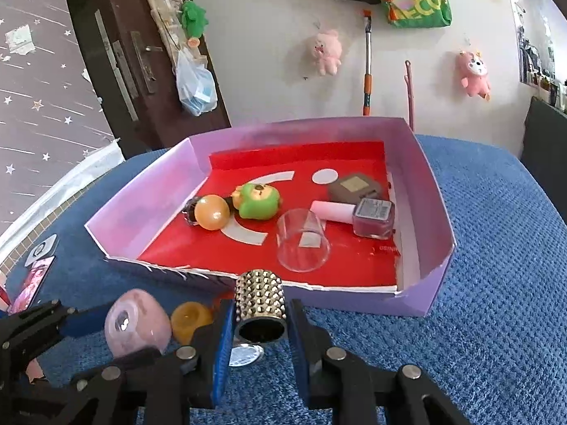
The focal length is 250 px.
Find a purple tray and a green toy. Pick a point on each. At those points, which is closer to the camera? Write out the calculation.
Purple tray: pixel (423, 293), depth ~ 12.3 cm
Green toy: pixel (259, 201), depth ~ 24.6 cm
Compare the depths: 12.3 < 24.6
Closer to the camera: purple tray
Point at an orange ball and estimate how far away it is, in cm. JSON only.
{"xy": [212, 212], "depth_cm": 26.1}
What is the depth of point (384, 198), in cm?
23.4
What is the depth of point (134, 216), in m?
0.290
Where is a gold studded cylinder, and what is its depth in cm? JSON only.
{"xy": [259, 300], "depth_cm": 11.4}
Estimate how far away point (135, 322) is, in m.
0.126
